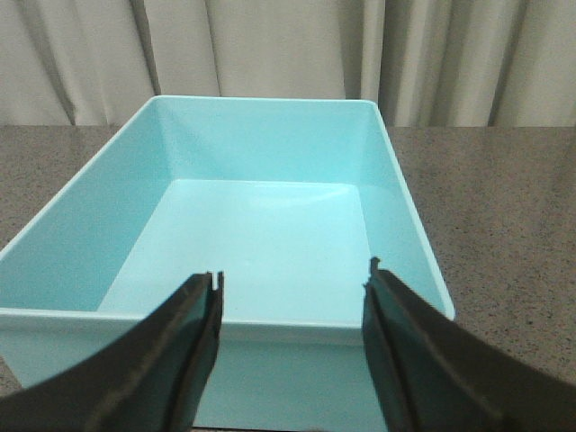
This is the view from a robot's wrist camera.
### what is distance of the point at 354,400 to the camera
Measure in mm. Answer in a sentence.
The point at 354,400 is at a depth of 237 mm.

### Is the point at 320,183 less than 310 mm away from where the picture was taken?
No

### Along the viewing direction, how far away is the point at 544,141? Measure in mm. Answer in a sentence.
The point at 544,141 appears at a camera distance of 617 mm.

### closer to camera: the point at 4,143 or the point at 403,326? Answer in a sentence.
In the comparison between the point at 4,143 and the point at 403,326, the closer to the camera is the point at 403,326.

### I need the actual distance from the point at 320,183 to the point at 523,178, not the on-screen one. Measure in mm. Answer in a sentence.
The 3D distance between the point at 320,183 and the point at 523,178 comes to 243 mm.

### The point at 383,96 to the point at 4,143, how far? Measure in mm. Reply in plain English.
Straight-line distance, the point at 383,96 to the point at 4,143: 550 mm.

